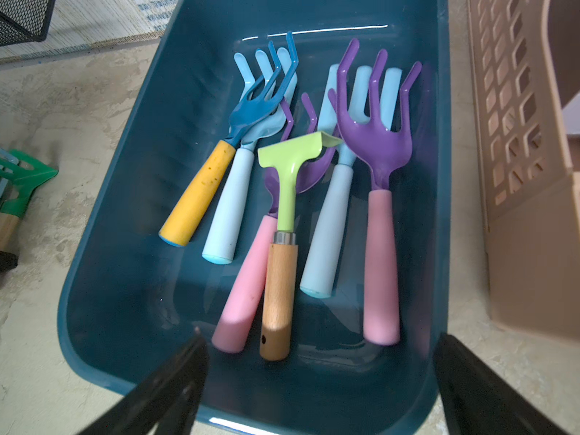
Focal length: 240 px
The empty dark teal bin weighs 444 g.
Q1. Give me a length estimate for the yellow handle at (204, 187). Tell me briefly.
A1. Around 10.3 centimetres long.

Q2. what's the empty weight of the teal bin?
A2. The teal bin weighs 444 g empty.

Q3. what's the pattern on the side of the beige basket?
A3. It has a grid of rounded cut-out holes.

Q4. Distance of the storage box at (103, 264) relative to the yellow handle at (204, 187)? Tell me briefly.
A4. 9.4 centimetres or so.

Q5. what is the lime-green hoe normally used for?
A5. It's normally used for loosening soil and weeding in a garden.

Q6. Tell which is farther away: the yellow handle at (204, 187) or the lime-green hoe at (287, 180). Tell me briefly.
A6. Farther: the yellow handle

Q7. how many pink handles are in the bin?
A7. There are two pink handles in the bin.

